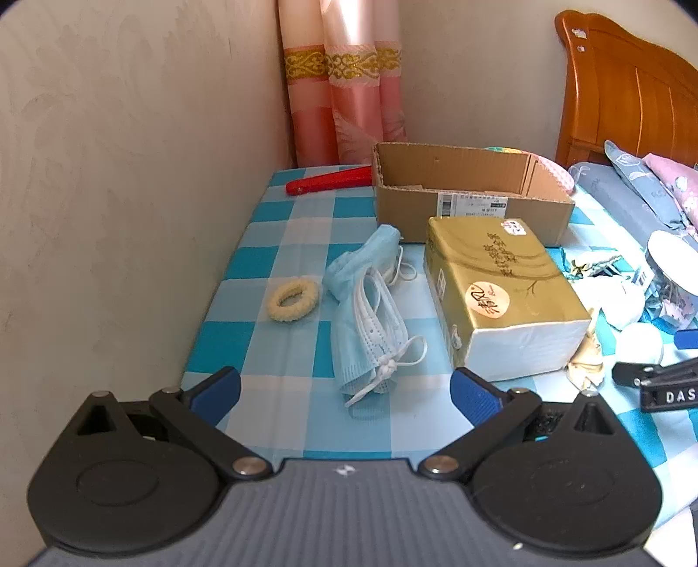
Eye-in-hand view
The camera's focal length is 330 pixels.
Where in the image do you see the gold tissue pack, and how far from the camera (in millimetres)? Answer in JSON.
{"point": [501, 297], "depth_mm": 191}
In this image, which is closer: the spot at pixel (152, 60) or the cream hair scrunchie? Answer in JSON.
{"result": "spot at pixel (152, 60)"}
